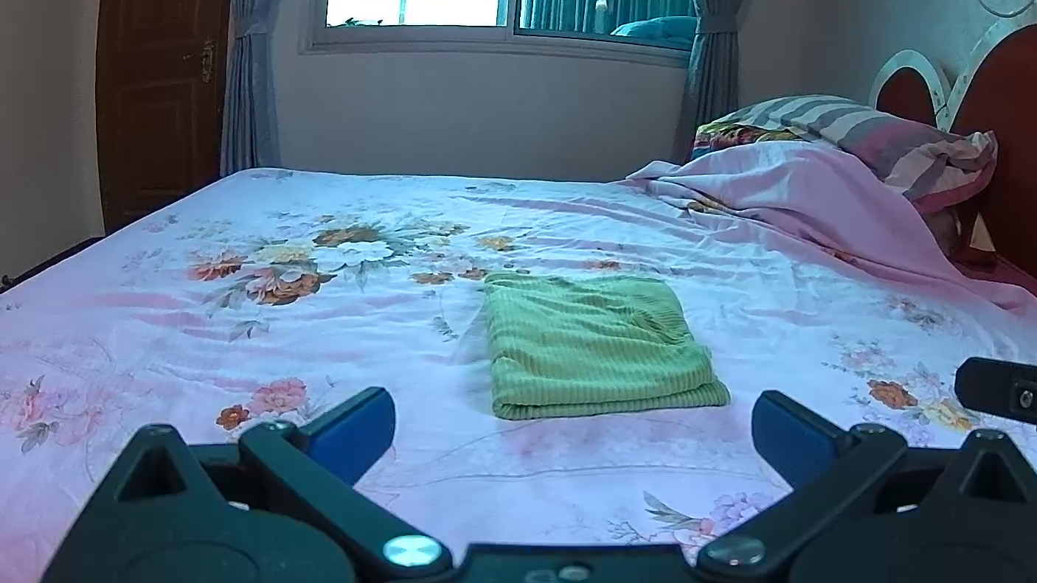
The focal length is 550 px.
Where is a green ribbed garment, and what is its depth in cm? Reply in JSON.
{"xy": [598, 350], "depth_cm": 52.8}
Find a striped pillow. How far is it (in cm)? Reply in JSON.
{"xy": [864, 129], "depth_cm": 104.9}
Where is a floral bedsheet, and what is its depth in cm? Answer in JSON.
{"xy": [222, 324], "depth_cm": 54.3}
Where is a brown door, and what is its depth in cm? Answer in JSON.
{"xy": [163, 29], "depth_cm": 175.2}
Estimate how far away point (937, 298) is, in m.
0.806
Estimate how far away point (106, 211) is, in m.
1.946
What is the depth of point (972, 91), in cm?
105.2
